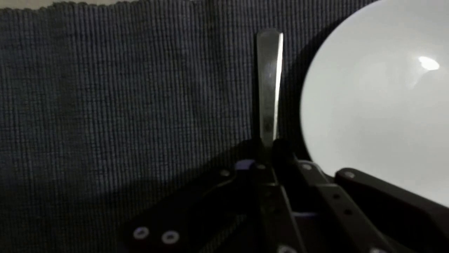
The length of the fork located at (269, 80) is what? 0.076 metres
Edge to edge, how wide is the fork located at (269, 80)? 0.014 metres
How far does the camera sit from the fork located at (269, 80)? 0.166 metres
